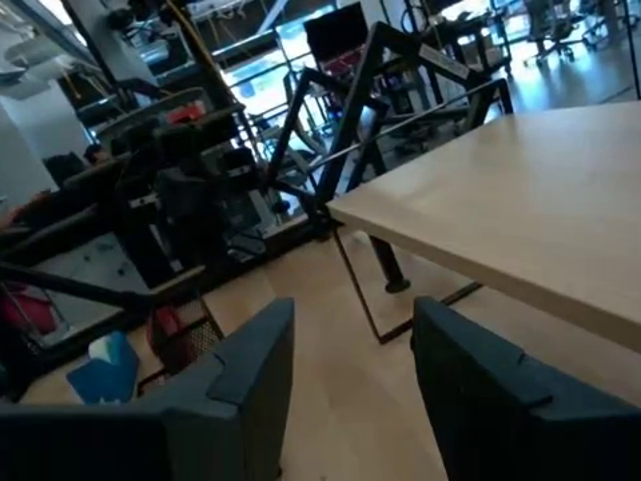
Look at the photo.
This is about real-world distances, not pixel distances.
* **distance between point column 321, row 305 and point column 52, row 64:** 422 cm
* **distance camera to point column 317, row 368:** 41 cm
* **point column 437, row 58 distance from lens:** 47 cm
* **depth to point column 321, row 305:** 52 cm
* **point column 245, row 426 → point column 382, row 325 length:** 39 cm
